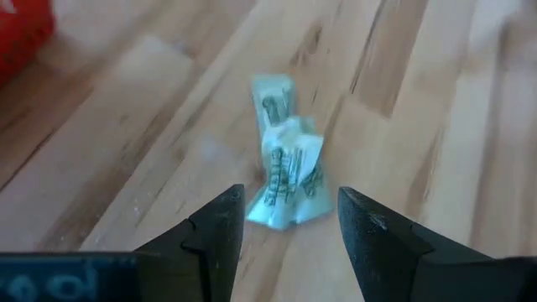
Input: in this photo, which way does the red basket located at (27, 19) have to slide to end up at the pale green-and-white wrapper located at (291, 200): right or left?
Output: Right.
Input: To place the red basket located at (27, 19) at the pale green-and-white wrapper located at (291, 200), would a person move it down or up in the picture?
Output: Down.
